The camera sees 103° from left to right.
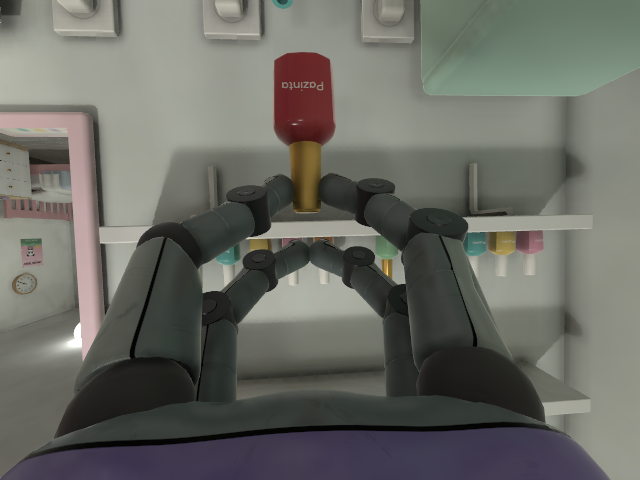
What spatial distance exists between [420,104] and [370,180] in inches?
15.31

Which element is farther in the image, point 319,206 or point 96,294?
point 96,294

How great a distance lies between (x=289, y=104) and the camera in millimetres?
108

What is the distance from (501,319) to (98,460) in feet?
1.78

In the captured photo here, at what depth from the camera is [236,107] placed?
0.40m

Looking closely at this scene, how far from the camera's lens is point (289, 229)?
1.013 feet

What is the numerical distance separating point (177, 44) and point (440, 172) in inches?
18.03

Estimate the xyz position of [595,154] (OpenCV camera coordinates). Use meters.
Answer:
(0.425, -0.132, 0.392)

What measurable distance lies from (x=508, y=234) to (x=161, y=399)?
0.44 m

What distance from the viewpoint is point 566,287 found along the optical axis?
0.44 metres

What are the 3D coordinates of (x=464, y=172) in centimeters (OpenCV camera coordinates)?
(24.2, -11.3, 42.5)

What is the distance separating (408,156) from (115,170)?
0.46 m

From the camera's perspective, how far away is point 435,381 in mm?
43

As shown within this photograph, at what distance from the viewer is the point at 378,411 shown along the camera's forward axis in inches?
1.35

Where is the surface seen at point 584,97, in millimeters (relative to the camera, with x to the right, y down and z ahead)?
(421, -227, 404)

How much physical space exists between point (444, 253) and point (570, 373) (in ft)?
1.94

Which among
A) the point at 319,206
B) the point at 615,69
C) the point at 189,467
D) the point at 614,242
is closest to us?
the point at 189,467

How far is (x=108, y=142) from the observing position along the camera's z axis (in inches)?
15.16

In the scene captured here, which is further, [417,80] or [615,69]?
[417,80]

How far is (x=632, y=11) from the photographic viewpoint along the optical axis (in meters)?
0.20

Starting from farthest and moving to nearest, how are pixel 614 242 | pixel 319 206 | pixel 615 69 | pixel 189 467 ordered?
pixel 614 242, pixel 615 69, pixel 319 206, pixel 189 467

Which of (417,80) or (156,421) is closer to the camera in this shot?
(156,421)

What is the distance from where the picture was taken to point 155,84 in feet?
1.27
